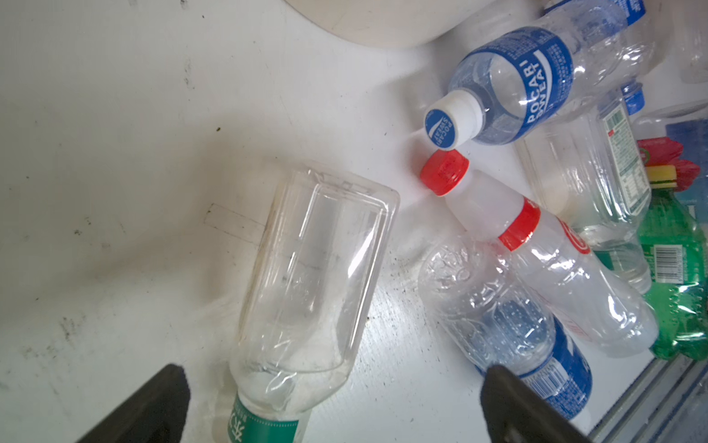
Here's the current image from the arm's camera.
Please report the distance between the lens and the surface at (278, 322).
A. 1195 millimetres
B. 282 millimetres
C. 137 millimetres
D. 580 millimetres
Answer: C
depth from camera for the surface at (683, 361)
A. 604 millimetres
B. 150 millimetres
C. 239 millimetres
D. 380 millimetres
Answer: D
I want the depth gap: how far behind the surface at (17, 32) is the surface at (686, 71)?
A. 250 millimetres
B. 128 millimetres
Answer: A
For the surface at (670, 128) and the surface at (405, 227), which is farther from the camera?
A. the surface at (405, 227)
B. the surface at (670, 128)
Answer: B
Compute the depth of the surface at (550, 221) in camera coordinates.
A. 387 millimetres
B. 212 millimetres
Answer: B
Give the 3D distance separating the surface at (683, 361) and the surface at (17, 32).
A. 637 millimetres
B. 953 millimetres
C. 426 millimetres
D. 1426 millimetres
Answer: A
